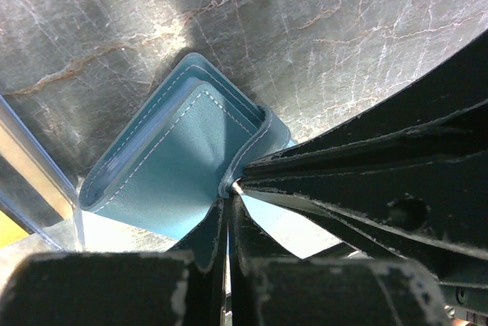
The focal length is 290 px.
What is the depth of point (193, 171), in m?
0.129
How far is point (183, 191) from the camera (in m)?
0.133
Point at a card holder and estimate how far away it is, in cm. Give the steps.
Location: (198, 130)
Opposite edges: (133, 225), (241, 93)
Size in the image = sqrt((241 - 133)^2 + (225 - 93)^2) = 171 px
Physical size: about 7.6 cm
Distance from the camera = focal length * physical size / size in the image = 290 * 7.6 / 171 = 12.9 cm
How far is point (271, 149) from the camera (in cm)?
13.9
